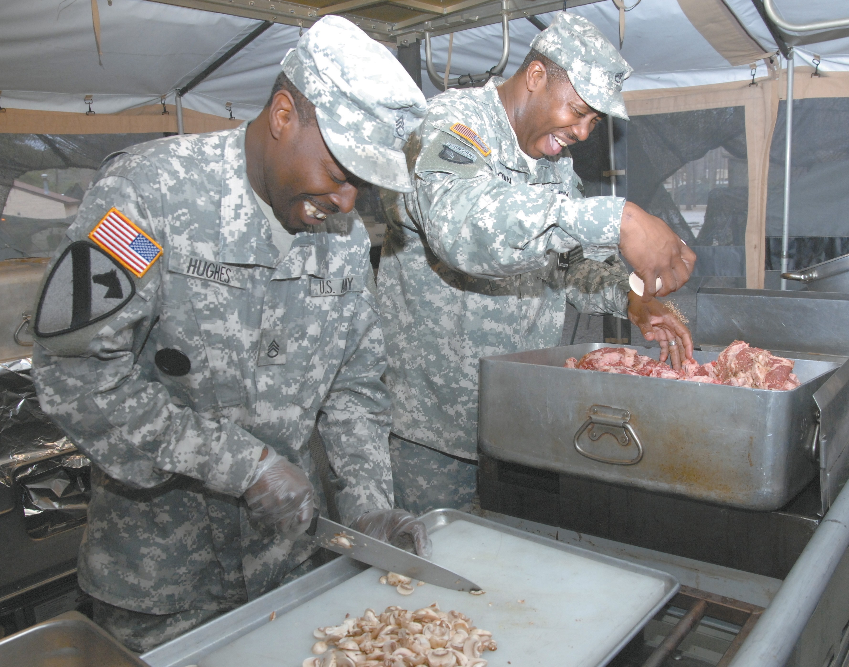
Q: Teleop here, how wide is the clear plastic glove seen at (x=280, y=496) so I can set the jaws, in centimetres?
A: 12.1 centimetres
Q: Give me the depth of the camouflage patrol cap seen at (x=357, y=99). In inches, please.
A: 48.4 inches
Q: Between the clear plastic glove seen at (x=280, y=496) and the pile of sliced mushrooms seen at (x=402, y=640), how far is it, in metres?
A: 0.260 metres
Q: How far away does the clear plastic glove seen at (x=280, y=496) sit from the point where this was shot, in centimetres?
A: 128.1 centimetres
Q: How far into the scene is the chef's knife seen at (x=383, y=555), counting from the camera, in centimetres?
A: 128.5 centimetres
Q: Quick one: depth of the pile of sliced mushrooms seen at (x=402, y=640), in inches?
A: 45.1 inches
